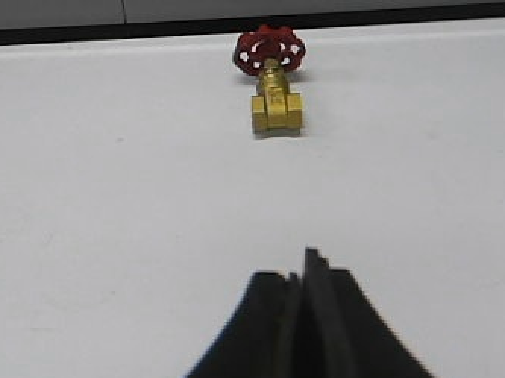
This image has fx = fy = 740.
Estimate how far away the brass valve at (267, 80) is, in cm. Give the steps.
Real size ≈ 7.4 cm
Edges: (266, 131), (270, 28)
Apparent size = √((270 − 266)² + (131 − 28)²) = 103 px
Distance = focal length × real size / apparent size = 740 × 7.4 / 103 = 53.2 cm
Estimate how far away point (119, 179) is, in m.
0.47
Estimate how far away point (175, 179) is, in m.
0.48
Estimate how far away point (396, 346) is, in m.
0.09
